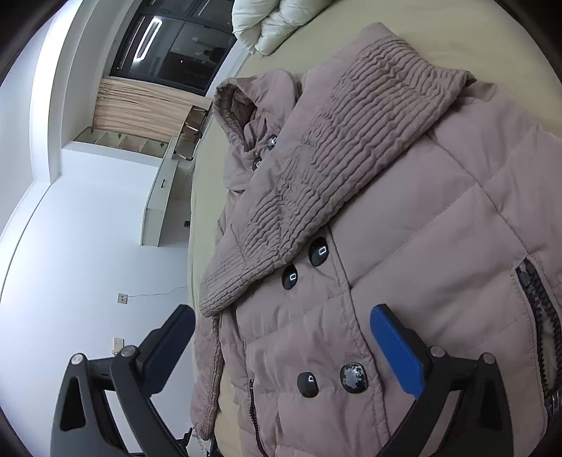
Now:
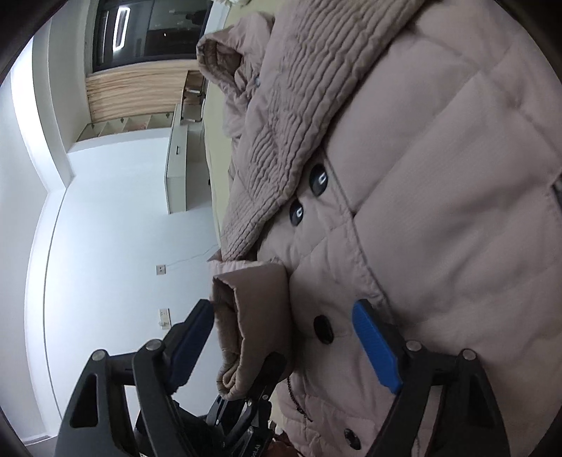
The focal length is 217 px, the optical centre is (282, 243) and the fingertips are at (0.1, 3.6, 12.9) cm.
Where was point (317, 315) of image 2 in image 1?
[302, 371]
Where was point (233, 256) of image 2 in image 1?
[212, 306]
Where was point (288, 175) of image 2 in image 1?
[292, 243]
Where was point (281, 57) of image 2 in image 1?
[306, 130]
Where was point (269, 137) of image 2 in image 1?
[275, 201]
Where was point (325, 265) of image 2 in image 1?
[318, 328]
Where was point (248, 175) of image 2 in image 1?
[246, 233]
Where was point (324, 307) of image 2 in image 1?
[311, 364]
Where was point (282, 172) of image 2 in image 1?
[286, 239]
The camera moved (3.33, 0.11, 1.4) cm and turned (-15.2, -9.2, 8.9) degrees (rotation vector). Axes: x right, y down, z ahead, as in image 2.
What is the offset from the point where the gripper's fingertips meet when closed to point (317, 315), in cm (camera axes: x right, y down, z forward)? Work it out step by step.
In image 1: (302, 371)
Lens distortion: too large to triangulate
Estimated depth ~ 18.3 cm
Right of the camera ~ 3.1 cm
Down from the camera ~ 6.4 cm
From the fingertips = (right, down, depth) - fingertips = (3.1, 6.4, 18.3) - (0.1, 3.6, 12.9) = (3.0, 2.8, 5.4) cm
Between the fingers? no
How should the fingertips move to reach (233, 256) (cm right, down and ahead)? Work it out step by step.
In image 1: (212, 306)
Lens distortion: too large to triangulate
Estimated depth ~ 34.6 cm
Right of the camera ~ -8.0 cm
Down from the camera ~ 2.1 cm
From the fingertips = (right, down, depth) - fingertips = (-8.0, 2.1, 34.6) - (0.1, 3.6, 12.9) = (-8.1, -1.5, 21.7) cm
Between the fingers? no
